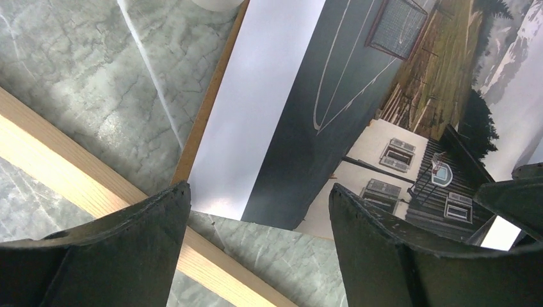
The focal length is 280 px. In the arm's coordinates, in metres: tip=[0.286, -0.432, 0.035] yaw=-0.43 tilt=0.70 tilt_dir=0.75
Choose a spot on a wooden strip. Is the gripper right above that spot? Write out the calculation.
Wooden strip: at (187, 157)
Spot straight below the gripper: (252, 178)
Error right in the image ≈ -0.037 m
Error up in the image ≈ 0.016 m
Image right, in the arm's axes = (cos(yaw), sin(yaw)) = (cos(-0.43), sin(-0.43)) = (0.909, -0.417)
Image up, in the arm's axes = (-sin(yaw), cos(yaw)) = (0.417, 0.909)
Move = error right × image right + error up × image up = -0.037 × (0.909, -0.417) + 0.016 × (0.417, 0.909) = (-0.027, 0.030) m
Target = tip + move = (0.286, -0.432) + (-0.027, 0.030) = (0.259, -0.402) m
Distance to move = √((-0.027)² + 0.030²) = 0.040 m
Lined up (within 0.02 m)? 0.040 ≥ 0.02, so no
